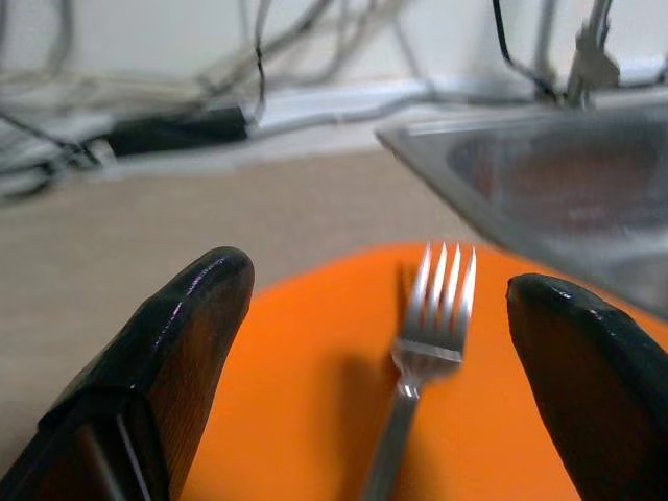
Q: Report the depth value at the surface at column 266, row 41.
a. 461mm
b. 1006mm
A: a.
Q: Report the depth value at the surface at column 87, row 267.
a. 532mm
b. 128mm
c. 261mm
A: c.
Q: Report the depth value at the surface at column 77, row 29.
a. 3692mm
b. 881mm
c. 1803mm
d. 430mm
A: d.
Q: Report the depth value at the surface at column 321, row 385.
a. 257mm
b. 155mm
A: b.
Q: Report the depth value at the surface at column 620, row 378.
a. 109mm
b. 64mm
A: b.
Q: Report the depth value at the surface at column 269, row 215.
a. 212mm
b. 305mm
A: b.
